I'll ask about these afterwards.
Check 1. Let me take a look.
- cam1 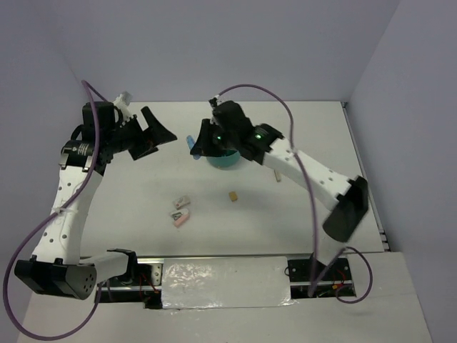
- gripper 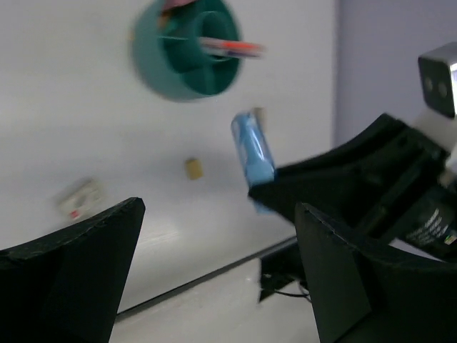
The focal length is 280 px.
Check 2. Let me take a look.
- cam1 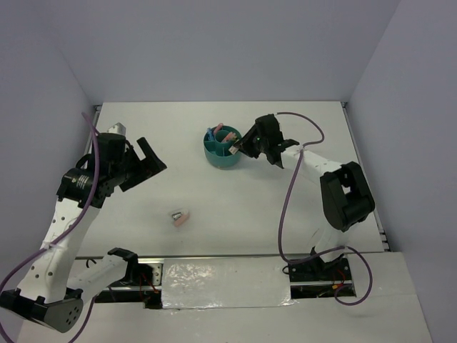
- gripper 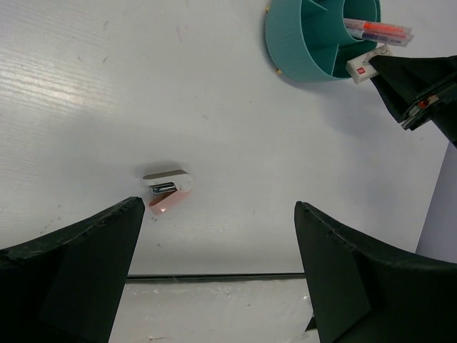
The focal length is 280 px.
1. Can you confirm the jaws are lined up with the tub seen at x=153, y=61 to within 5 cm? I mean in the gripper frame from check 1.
No
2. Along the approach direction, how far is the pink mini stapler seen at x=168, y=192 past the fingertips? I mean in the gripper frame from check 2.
13.6 cm
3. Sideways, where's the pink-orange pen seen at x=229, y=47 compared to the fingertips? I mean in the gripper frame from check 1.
Right 0.5 cm
